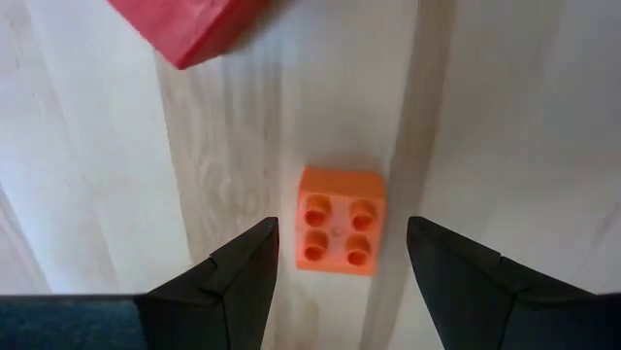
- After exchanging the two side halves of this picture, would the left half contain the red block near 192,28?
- no
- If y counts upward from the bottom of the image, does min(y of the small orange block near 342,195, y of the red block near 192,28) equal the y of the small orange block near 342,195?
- yes
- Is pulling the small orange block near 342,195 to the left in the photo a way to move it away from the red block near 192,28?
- no
